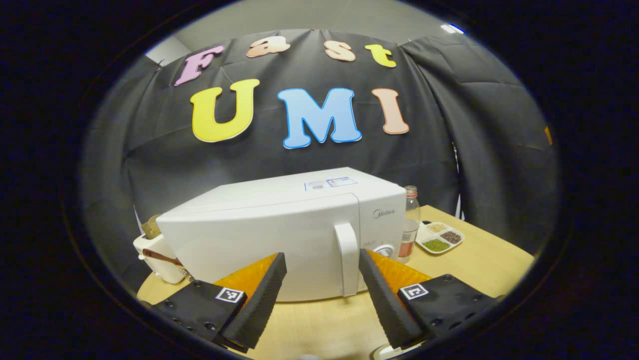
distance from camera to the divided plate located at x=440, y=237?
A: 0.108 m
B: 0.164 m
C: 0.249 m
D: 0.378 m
D
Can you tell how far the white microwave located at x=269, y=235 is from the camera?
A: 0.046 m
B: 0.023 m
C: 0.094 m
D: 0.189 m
D
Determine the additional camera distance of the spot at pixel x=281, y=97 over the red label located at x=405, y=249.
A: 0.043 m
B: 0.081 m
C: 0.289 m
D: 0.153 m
C
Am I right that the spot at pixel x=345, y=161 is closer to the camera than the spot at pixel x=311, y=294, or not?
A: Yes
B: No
B
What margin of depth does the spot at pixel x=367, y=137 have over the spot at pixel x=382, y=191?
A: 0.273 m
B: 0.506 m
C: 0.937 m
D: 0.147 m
B
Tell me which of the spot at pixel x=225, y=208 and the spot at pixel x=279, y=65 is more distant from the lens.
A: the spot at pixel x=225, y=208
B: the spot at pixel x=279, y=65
B
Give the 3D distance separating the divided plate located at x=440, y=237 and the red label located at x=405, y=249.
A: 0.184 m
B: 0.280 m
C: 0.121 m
A
